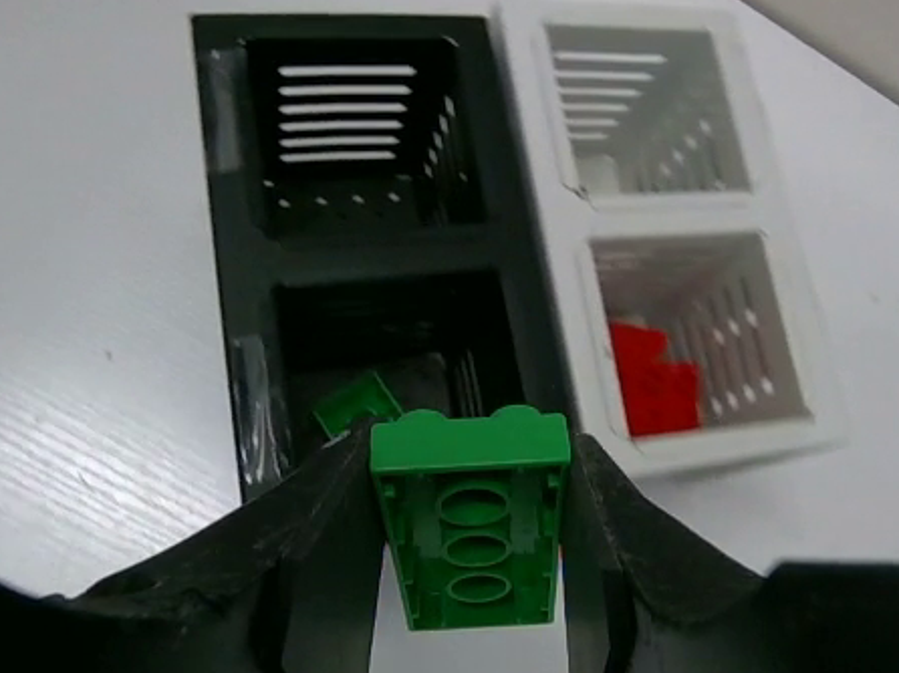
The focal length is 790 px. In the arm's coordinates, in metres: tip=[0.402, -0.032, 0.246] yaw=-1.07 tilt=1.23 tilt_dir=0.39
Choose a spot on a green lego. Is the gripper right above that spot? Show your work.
Green lego: at (365, 397)
Going straight down, the gripper lands at: (473, 448)
Error right in the image ≈ 0.002 m
Error up in the image ≈ 0.062 m
Image right, in the arm's axes = (cos(yaw), sin(yaw)) = (cos(-1.07), sin(-1.07)) = (0.480, -0.877)
Image up, in the arm's axes = (-sin(yaw), cos(yaw)) = (0.877, 0.480)
Move = error right * image right + error up * image up = 0.002 * (0.480, -0.877) + 0.062 * (0.877, 0.480) = (0.055, 0.028) m
Target = tip + move = (0.402, -0.032) + (0.055, 0.028) = (0.457, -0.004) m
Distance to move = sqrt(0.055^2 + 0.028^2) = 0.062 m
Lined up (within 0.02 m)? 0.062 >= 0.02, so no
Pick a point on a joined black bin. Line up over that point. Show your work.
Joined black bin: at (377, 250)
Going straight down, the gripper lands at: (473, 448)
Error right in the image ≈ -0.009 m
Error up in the image ≈ 0.086 m
Image right, in the arm's axes = (cos(yaw), sin(yaw)) = (cos(-1.07), sin(-1.07)) = (0.480, -0.877)
Image up, in the arm's axes = (-sin(yaw), cos(yaw)) = (0.877, 0.480)
Move = error right * image right + error up * image up = -0.009 * (0.480, -0.877) + 0.086 * (0.877, 0.480) = (0.071, 0.049) m
Target = tip + move = (0.402, -0.032) + (0.071, 0.049) = (0.473, 0.017) m
Distance to move = sqrt(0.071^2 + 0.049^2) = 0.086 m
Lined up to begin with (within 0.02 m)? 0.086 >= 0.02, so no
